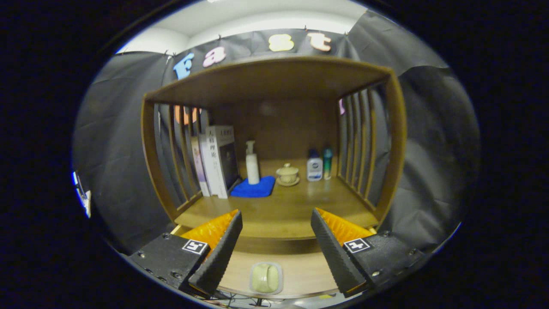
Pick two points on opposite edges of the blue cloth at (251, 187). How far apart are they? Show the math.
Physical size ≈ 14.6 cm
Edge pixels: (232, 189), (274, 185)
Size in the image = √((274 - 232)² + (189 - 185)²) = 42 px
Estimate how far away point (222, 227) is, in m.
0.104
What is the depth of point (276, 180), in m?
0.527
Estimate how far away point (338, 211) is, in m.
0.309
